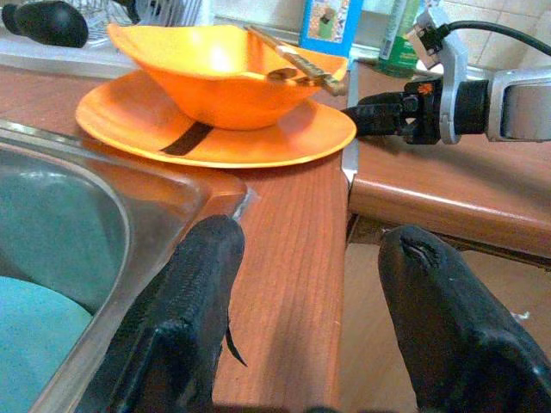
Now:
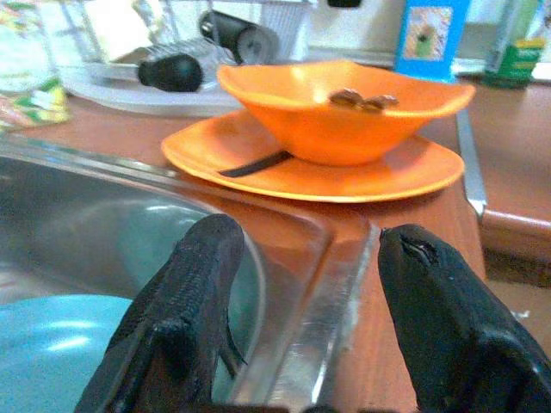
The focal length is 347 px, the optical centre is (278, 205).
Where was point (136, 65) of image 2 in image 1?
[1, 8]
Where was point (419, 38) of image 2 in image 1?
[322, 19]
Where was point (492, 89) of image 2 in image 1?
[383, 74]
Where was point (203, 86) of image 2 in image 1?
[91, 43]
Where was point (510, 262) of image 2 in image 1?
[377, 226]
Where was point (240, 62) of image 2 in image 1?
[137, 21]
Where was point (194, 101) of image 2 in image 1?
[78, 58]
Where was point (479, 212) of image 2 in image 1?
[350, 180]
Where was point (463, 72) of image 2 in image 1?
[361, 58]
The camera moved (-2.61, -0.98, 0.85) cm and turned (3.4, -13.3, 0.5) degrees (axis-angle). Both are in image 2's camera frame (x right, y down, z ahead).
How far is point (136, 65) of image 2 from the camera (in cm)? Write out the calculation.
Match in image 1: (1, 8)
Lens distortion: small
Corrected for the turn = (1, 8) rotated by (-3.4, 13.3, -0.5) degrees = (118, 60)
Disparity in x = 118 - 136 = -18 px
Pixels from centre = 118 - 278 = -160 px
Depth = (focal length × move right - pixels from centre × move ahead) / disparity = (347 × (-2.61) - (-160) × 0.85) / (-18) = (-905.67 - (-136)) / (-18) = -769.67 / (-18) = 42.8 cm
